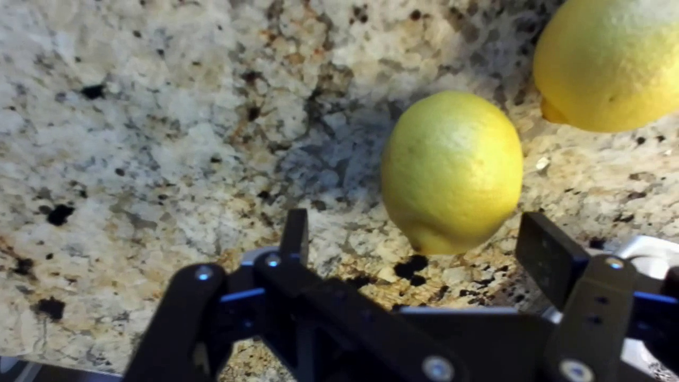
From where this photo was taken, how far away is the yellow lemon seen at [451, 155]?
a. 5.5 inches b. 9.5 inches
a. 5.5 inches

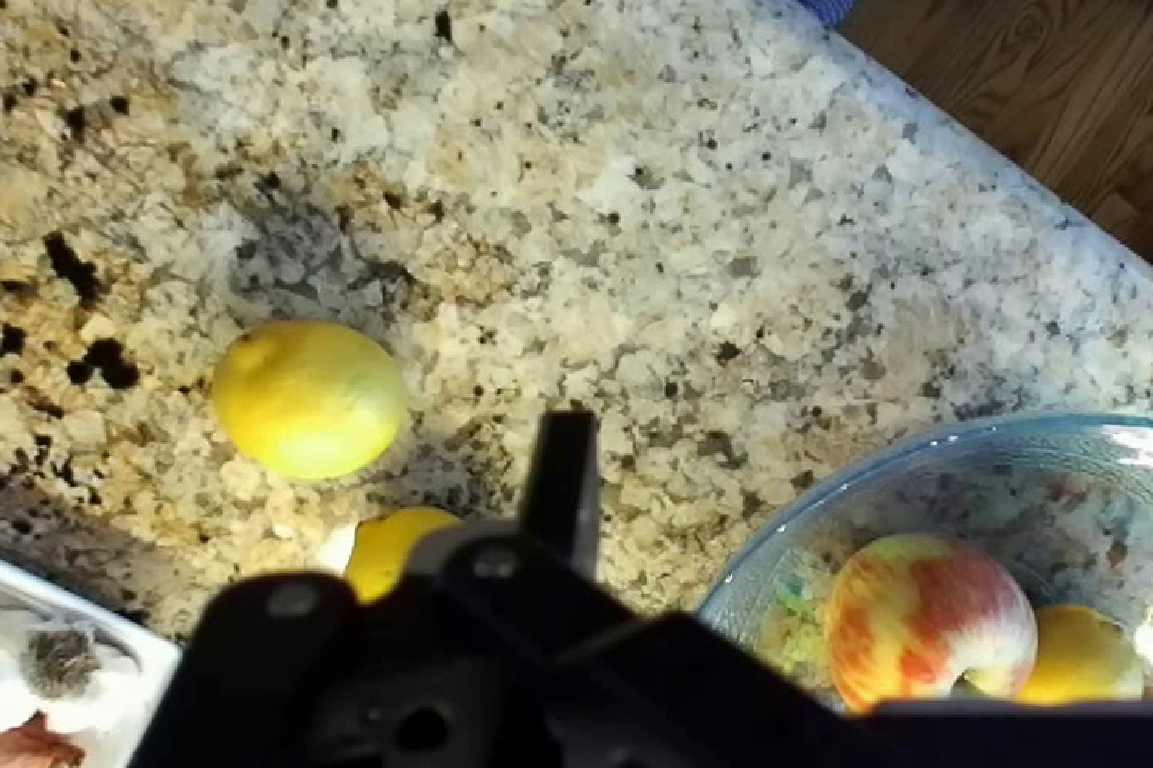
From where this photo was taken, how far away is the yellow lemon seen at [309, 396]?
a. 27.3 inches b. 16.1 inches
b. 16.1 inches

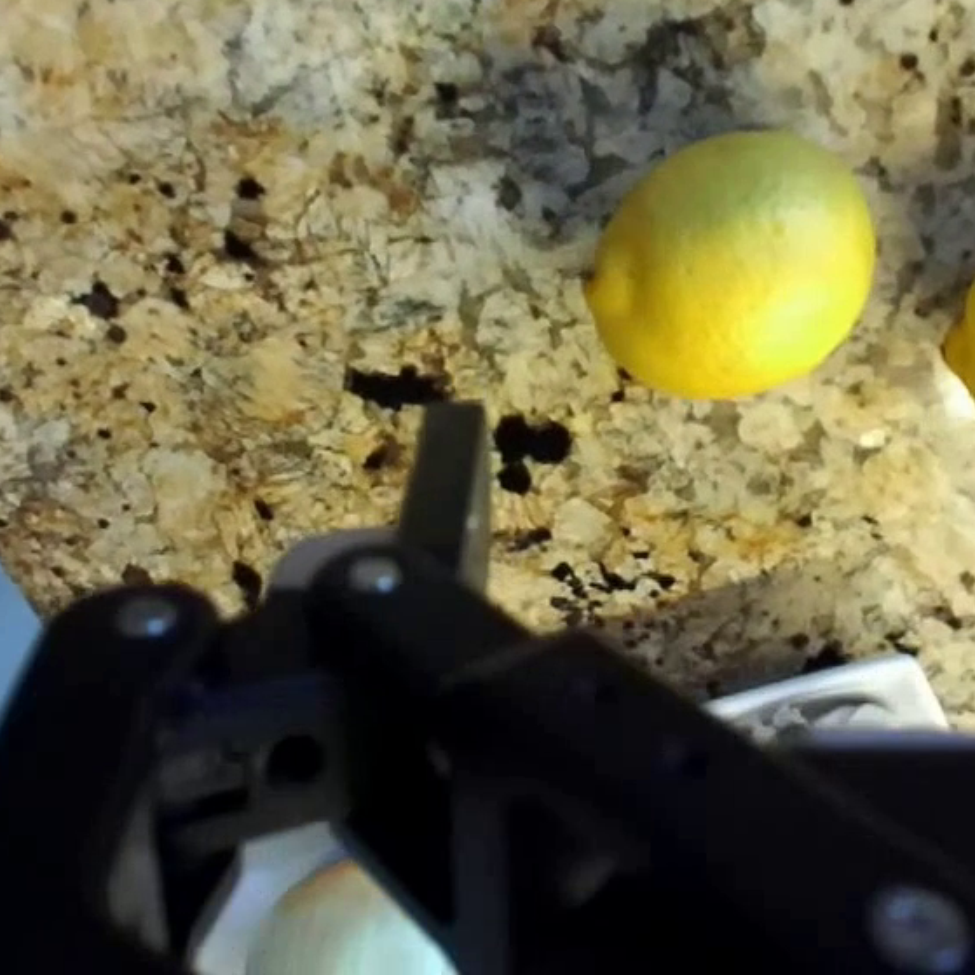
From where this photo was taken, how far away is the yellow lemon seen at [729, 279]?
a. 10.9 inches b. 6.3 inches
a. 10.9 inches

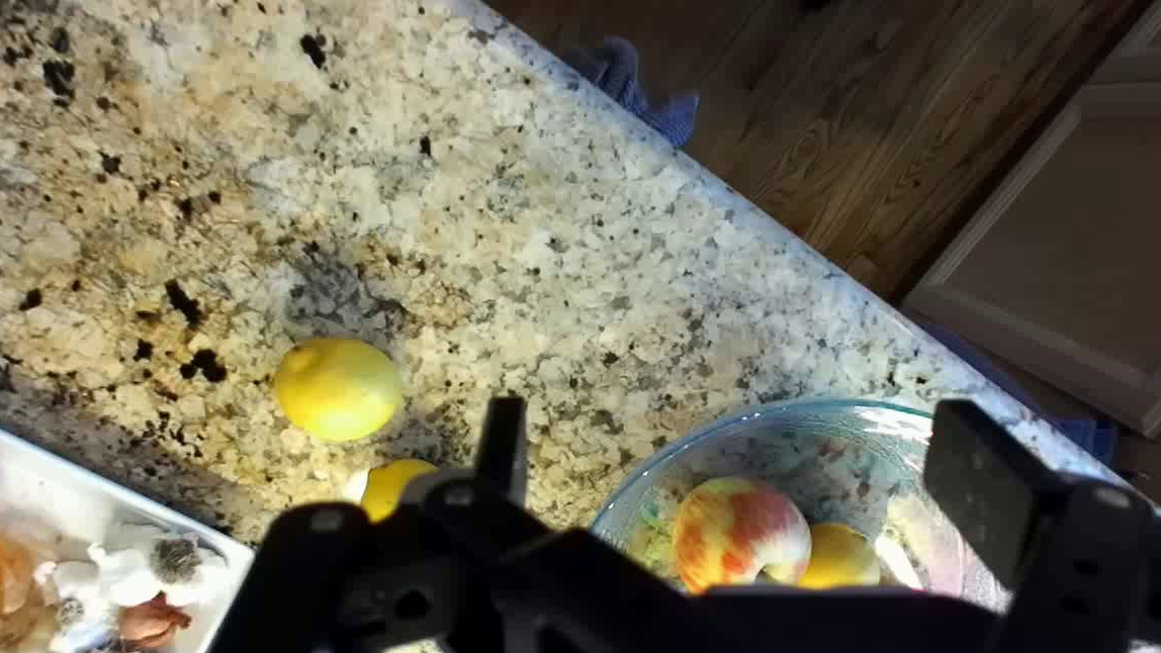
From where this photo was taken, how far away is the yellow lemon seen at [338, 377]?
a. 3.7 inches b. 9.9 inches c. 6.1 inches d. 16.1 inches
d. 16.1 inches

